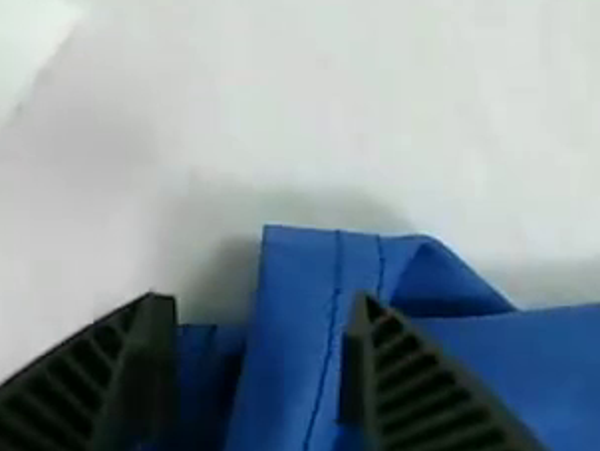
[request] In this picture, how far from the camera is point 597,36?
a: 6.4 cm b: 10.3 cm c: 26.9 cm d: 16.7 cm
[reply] d
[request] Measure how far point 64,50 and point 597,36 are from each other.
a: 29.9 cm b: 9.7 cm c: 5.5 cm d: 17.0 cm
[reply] b
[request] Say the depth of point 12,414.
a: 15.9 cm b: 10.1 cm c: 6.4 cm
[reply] b
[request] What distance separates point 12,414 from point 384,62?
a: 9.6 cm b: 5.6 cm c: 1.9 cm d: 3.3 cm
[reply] a
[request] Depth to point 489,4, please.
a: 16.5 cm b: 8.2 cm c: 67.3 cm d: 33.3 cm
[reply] a
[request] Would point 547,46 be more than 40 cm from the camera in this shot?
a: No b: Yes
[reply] a
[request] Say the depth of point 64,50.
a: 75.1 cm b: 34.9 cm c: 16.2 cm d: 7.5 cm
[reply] c
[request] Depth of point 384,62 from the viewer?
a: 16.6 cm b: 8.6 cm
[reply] a
